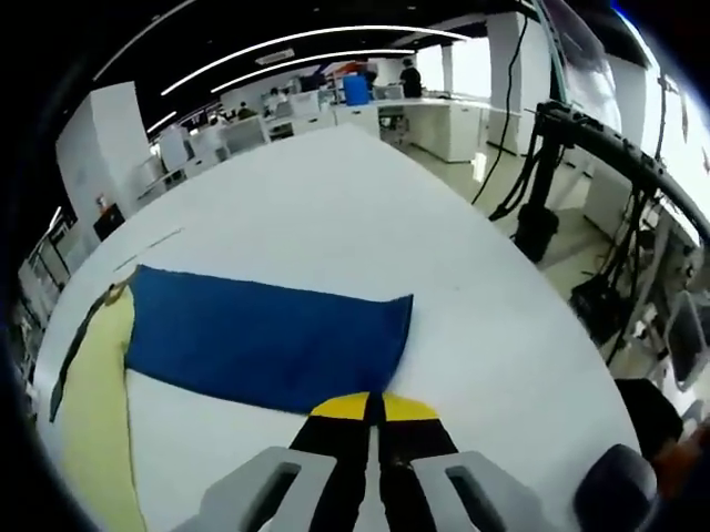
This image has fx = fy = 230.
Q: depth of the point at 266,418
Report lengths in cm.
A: 12.8 centimetres.
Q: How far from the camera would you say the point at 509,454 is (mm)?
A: Depth: 94 millimetres.
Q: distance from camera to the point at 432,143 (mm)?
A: Its depth is about 2582 millimetres.
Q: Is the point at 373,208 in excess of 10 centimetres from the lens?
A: yes
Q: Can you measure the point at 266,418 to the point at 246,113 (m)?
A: It comes to 6.689 metres.
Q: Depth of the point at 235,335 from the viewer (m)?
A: It's 0.170 metres away.
